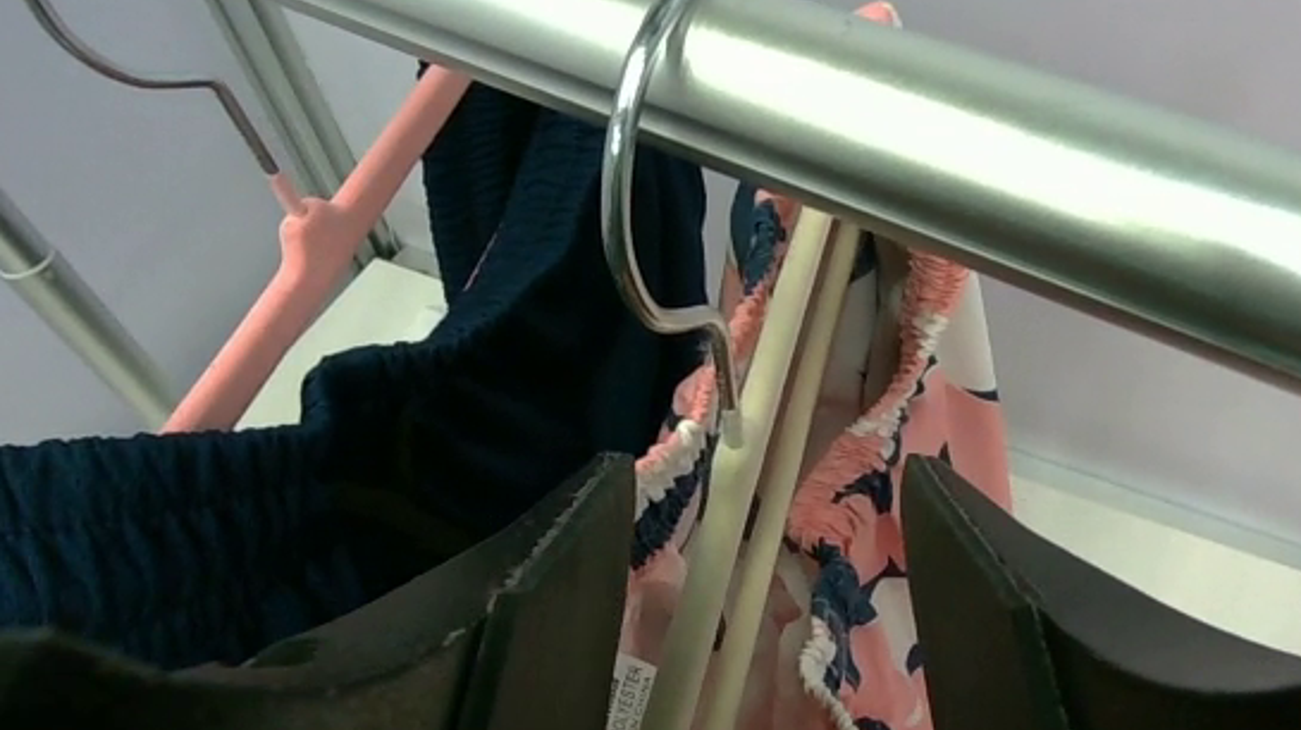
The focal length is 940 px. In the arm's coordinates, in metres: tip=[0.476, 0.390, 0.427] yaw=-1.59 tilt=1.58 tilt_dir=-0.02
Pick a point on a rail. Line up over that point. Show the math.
Rail: at (1003, 132)
Where the gripper would land: (762, 477)
Offset right in the image: about 0.024 m
Offset up in the image: about -0.017 m, after correcting for the viewing angle (in raw pixels, the point is above the landing spot)
Image right, in the arm's axes = (cos(yaw), sin(yaw)) = (cos(-1.59), sin(-1.59)) = (-0.019, -1.000)
Image up, in the arm's axes = (-sin(yaw), cos(yaw)) = (1.000, -0.019)
Move = offset right * image right + offset up * image up = 0.024 * (-0.019, -1.000) + (-0.017) * (1.000, -0.019) = (-0.017, -0.024) m
Target = tip + move = (0.476, 0.390) + (-0.017, -0.024) = (0.459, 0.366) m
Distance to move = sqrt((-0.017)^2 + (-0.024)^2) = 0.029 m
Lined up before the move (within 0.02 m)? 0.029 >= 0.02, so no
